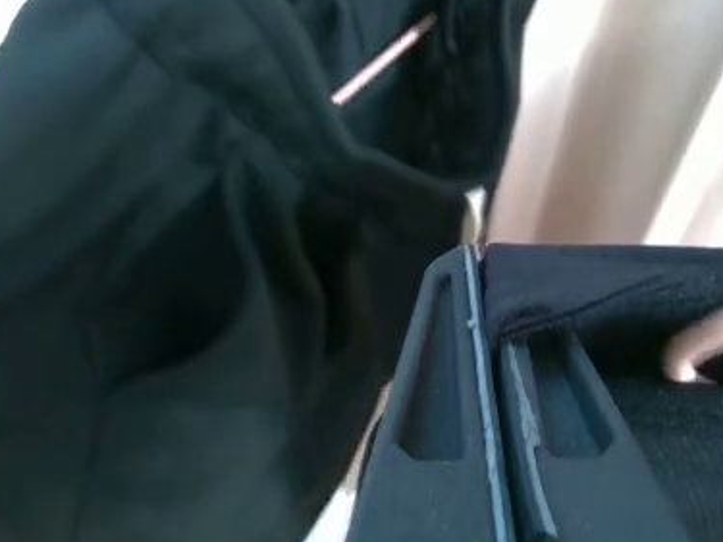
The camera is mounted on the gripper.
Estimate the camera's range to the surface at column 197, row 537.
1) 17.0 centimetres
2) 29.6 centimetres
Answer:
2)
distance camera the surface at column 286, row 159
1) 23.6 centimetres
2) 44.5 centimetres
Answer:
1)
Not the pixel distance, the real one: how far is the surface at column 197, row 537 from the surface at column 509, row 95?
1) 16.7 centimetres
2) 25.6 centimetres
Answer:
2)
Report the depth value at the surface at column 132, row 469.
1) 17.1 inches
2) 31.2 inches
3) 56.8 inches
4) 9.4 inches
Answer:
4)
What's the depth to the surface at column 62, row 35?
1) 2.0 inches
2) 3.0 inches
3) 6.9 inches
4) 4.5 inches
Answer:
3)
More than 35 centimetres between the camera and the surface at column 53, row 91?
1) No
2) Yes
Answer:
1)
